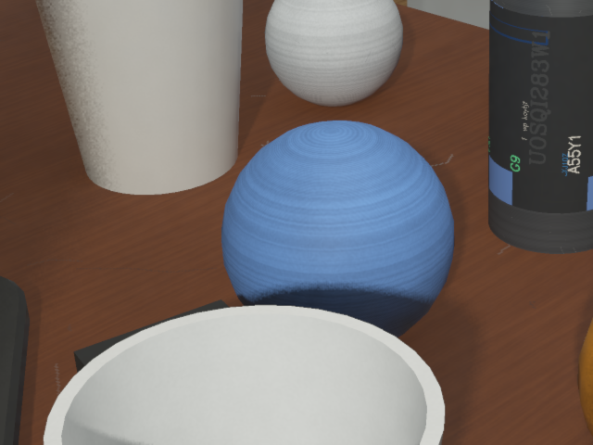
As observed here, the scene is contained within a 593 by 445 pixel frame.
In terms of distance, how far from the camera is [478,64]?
56.7 cm

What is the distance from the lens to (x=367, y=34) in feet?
1.648

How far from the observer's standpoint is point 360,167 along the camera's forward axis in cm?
34.2

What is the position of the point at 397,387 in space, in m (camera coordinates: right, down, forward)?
(0.019, 0.030, 0.237)

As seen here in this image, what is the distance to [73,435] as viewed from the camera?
0.746ft

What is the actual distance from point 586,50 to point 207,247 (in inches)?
5.57

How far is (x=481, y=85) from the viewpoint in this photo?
1.790 ft

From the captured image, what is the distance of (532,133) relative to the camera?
401 millimetres

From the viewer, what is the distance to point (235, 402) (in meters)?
0.256

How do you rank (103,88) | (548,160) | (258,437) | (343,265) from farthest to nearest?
(103,88) → (548,160) → (343,265) → (258,437)

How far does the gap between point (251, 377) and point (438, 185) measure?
121 mm

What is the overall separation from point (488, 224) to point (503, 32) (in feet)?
0.241

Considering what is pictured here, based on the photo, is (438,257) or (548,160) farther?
(548,160)

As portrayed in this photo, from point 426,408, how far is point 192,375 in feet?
0.174

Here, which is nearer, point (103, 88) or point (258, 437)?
point (258, 437)

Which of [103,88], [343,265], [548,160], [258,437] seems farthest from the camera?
[103,88]

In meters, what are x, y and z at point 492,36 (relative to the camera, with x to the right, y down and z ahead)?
(0.061, -0.058, 0.402)

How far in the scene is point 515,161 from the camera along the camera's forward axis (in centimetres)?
41.0

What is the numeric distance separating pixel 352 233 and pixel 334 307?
0.021 meters

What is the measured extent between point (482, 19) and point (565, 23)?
248.4 cm

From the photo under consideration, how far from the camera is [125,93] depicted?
45.1cm

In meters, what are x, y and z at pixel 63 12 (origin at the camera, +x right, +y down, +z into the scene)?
(-0.080, -0.072, 0.441)

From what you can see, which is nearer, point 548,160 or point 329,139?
point 329,139
